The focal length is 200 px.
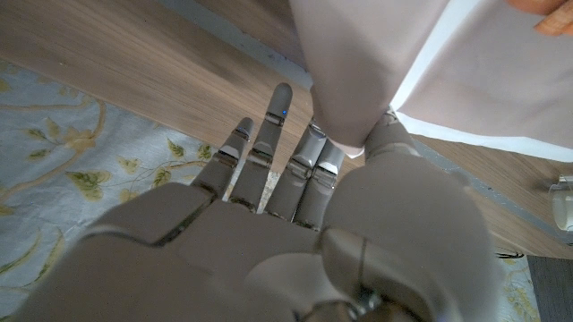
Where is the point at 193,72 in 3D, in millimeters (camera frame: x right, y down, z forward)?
(-101, -93, 209)

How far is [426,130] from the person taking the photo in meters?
0.160

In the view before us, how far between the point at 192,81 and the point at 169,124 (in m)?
0.155

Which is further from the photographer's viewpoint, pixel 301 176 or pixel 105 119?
pixel 105 119

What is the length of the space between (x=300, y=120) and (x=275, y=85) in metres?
0.056

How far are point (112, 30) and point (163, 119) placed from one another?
6.23 inches

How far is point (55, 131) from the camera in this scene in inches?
12.08

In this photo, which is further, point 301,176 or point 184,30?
point 184,30

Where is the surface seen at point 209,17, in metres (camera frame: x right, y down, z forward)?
(-0.061, -0.105, 0.150)

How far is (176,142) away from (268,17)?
31.0cm

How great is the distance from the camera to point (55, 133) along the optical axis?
306 millimetres

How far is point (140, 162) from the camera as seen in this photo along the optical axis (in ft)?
1.128

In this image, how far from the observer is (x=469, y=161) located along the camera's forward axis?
0.780ft

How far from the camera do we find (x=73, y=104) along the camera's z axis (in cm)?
32.0

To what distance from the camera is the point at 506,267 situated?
0.668 meters

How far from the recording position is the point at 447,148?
228 mm

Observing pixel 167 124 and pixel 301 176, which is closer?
pixel 301 176
